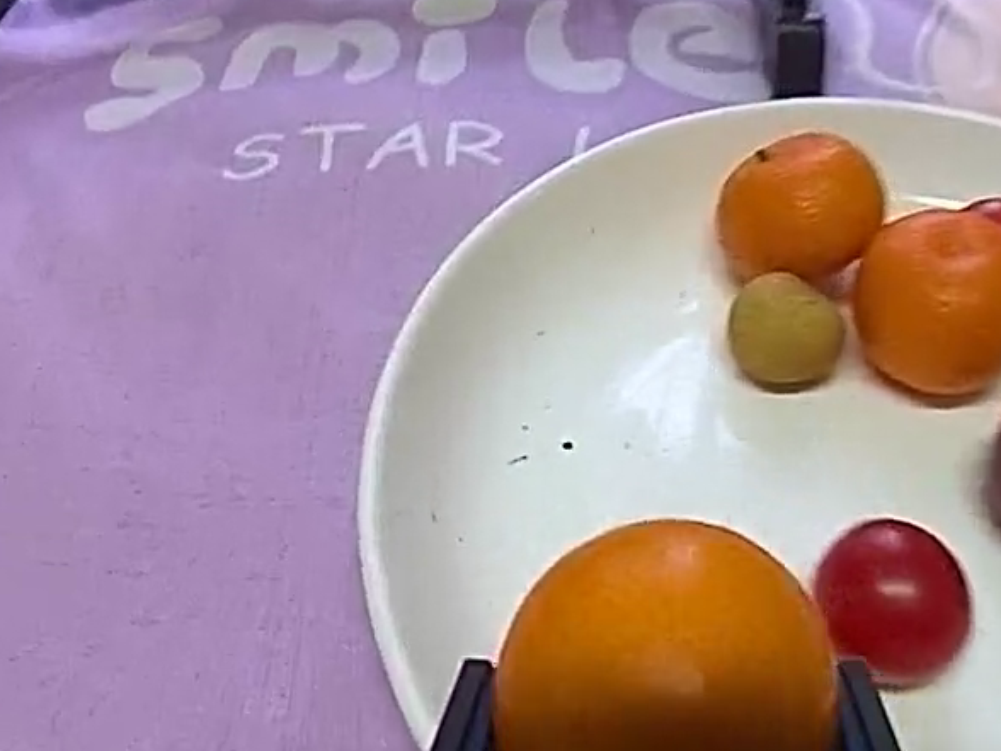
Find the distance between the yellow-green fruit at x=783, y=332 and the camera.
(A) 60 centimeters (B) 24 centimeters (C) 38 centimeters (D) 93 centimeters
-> B
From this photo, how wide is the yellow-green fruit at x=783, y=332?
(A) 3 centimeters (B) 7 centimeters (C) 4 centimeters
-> A
